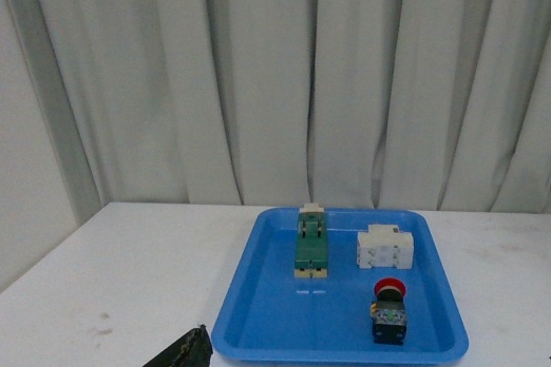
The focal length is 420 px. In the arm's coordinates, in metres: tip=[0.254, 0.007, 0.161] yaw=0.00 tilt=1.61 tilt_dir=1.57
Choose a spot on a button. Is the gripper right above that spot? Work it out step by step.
Button: at (390, 313)
Spot straight below the gripper: below the picture
Error right in the picture ≈ 0.055 m
Error up in the picture ≈ 0.294 m
Picture right, in the arm's axes = (cos(yaw), sin(yaw)) = (cos(0.00), sin(0.00)) = (1.000, 0.000)
Picture up, in the arm's axes = (-sin(yaw), cos(yaw)) = (0.000, 1.000)
Move = error right × picture right + error up × picture up = 0.055 × (1.000, 0.000) + 0.294 × (0.000, 1.000) = (0.055, 0.294) m
Goal = tip + move = (0.254, 0.007) + (0.055, 0.294) = (0.309, 0.301) m
Distance to move = √(0.055² + 0.294²) = 0.299 m
Lined up (within 0.02 m)? 0.299 ≥ 0.02, so no
